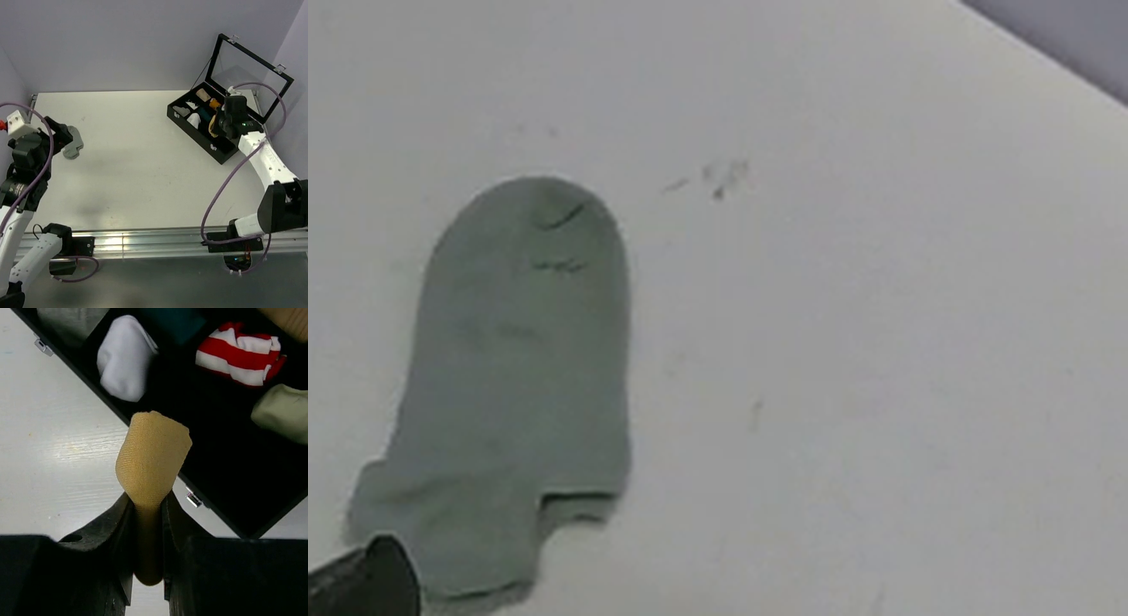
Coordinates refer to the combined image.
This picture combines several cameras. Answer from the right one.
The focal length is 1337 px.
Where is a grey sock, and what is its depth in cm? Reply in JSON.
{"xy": [500, 399], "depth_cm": 46.2}
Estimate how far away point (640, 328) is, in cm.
50.7
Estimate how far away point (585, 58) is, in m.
0.55
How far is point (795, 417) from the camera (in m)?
0.52
